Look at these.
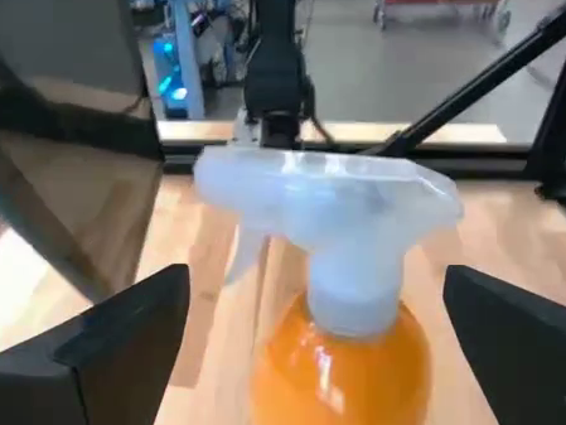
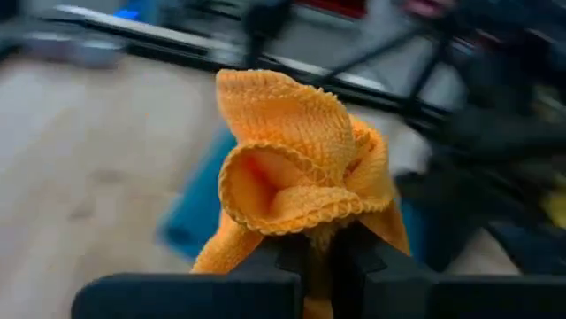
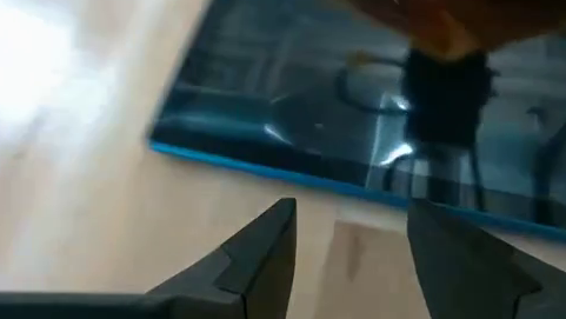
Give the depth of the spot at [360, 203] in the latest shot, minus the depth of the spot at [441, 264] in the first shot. -1 foot.
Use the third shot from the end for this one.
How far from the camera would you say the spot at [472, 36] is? 13 feet.
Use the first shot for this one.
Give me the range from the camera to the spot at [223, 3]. 9 feet.
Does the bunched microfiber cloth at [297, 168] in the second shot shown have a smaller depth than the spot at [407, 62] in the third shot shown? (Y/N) Y.
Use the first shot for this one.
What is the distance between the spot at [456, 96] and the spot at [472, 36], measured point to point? 13 feet.
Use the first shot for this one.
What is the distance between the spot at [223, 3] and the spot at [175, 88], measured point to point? 2 feet.
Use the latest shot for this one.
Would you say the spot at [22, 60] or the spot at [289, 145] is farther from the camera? The spot at [22, 60].
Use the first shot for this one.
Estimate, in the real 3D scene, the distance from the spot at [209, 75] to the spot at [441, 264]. 9 feet.
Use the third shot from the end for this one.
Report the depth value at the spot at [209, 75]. 9 feet.
